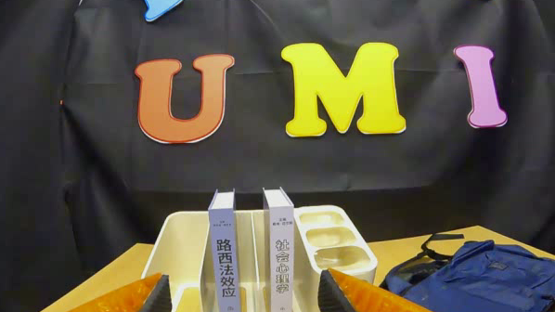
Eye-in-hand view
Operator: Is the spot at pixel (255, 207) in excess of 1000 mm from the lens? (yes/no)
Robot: No
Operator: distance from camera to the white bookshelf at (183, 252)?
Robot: Approximately 50.8 cm
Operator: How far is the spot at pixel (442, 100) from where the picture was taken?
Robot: Approximately 74.6 cm
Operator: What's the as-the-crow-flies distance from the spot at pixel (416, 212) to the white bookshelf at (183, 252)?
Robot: Approximately 64.0 cm
